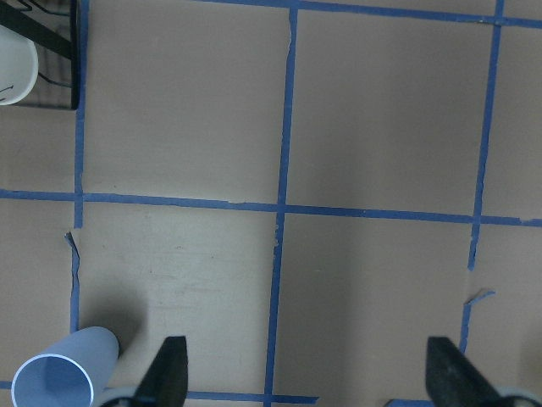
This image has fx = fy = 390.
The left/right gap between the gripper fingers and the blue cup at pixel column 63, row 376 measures 25.2 centimeters left.
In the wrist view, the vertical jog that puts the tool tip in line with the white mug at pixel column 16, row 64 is 16.5 centimeters up.
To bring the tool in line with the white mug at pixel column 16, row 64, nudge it left.
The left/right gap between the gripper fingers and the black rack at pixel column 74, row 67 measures 24.4 centimeters left.
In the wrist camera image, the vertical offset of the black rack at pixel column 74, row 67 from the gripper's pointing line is 18.1 centimeters up.
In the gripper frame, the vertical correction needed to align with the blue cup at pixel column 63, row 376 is 16.9 centimeters down.
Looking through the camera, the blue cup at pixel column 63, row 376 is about 44.4 centimeters away.
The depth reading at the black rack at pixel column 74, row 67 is 45.0 centimeters.
